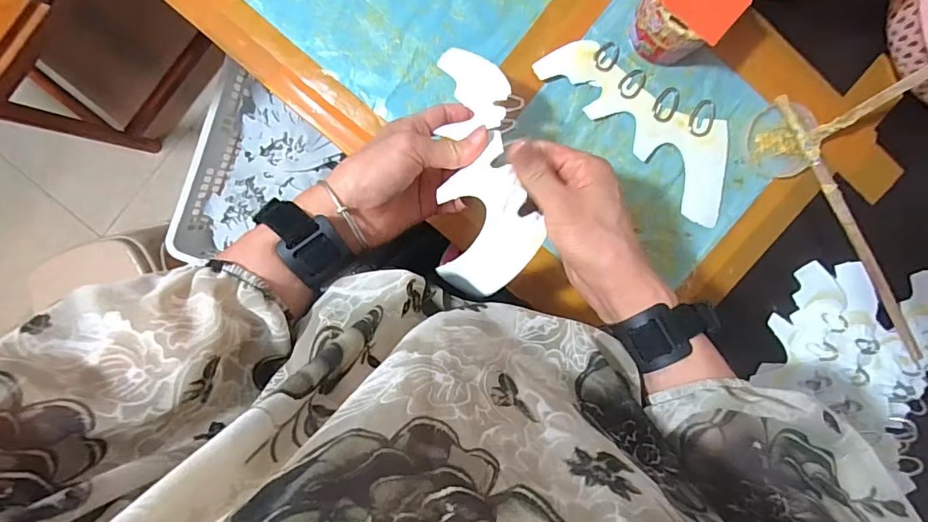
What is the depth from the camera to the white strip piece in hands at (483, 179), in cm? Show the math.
Opposite edges: (483, 57), (485, 298)
Physical size across the line of sight: about 17.8 cm
Size in pixels = sqrt((485 - 483)^2 + (298 - 57)^2) = 241 px
Focal length: about 480 px
Distance from the camera = focal length * physical size / size in pixels = 480 * 17.8 / 241 = 35.5 cm
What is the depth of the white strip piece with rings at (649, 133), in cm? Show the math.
Opposite edges: (538, 59), (714, 226)
Physical size across the line of sight: about 22.2 cm
Size in pixels = sqrt((714 - 538)^2 + (226 - 59)^2) = 243 px
Distance from the camera = focal length * physical size / size in pixels = 480 * 22.2 / 243 = 43.9 cm
